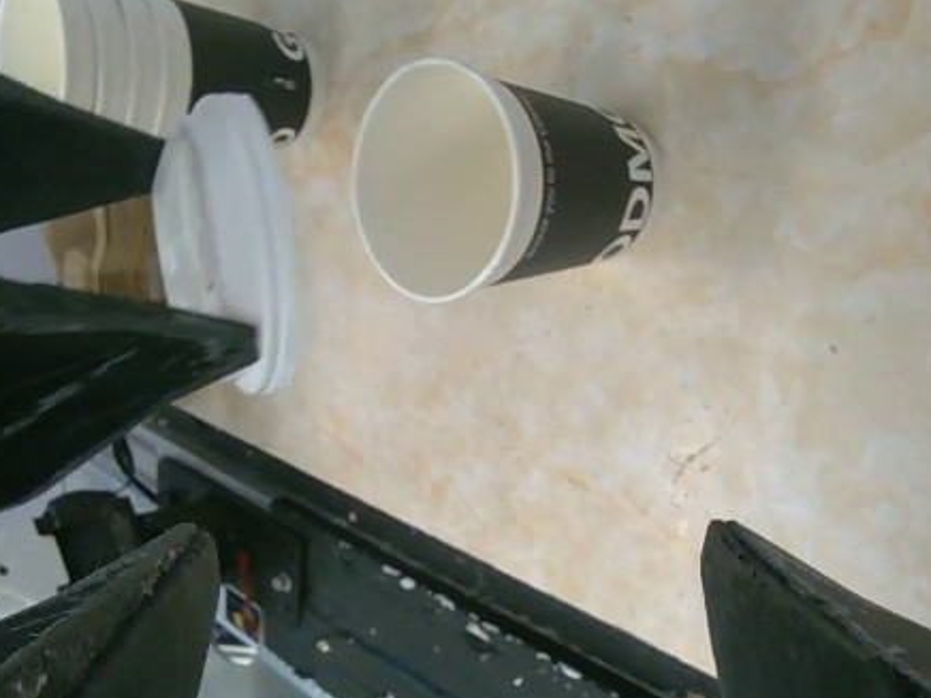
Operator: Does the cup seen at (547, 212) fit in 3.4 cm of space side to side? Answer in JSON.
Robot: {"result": false}
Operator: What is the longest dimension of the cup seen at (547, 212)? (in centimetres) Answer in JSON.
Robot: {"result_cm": 11.9}
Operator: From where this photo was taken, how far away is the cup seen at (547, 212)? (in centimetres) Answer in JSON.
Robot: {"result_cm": 32.9}
